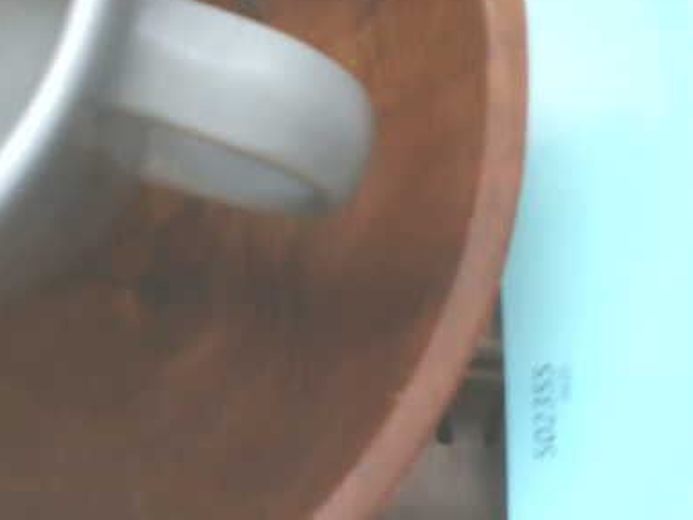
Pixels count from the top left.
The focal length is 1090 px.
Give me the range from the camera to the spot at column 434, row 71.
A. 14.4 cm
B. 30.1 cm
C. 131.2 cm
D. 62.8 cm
A
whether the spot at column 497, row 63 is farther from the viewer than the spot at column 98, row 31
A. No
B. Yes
B
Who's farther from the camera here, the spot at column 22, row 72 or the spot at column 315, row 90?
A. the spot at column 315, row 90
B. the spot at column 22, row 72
B
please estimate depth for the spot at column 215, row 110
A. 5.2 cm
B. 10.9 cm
B
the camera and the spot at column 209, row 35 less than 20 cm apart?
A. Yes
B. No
A
